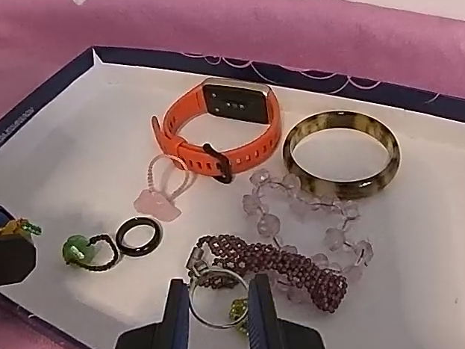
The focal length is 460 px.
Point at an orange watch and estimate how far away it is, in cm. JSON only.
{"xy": [243, 103], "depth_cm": 26.2}
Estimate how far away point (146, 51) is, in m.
0.301
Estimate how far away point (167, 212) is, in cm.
22.5
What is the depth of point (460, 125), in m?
0.219
